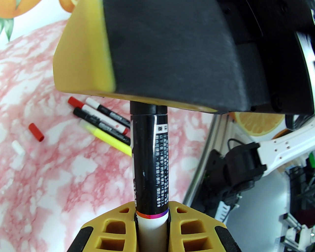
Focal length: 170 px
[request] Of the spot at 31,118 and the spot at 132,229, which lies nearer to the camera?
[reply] The spot at 132,229.
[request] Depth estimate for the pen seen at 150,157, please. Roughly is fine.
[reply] About 6 centimeters.
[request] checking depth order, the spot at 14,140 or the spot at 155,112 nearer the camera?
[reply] The spot at 155,112.
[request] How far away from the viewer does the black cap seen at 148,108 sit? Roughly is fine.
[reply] About 6 centimeters.
